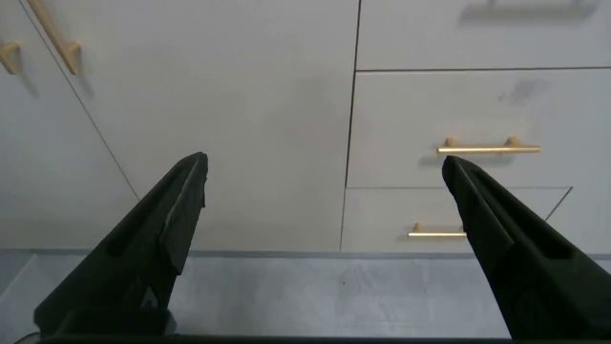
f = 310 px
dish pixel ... not visible
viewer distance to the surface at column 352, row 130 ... 44.5 cm
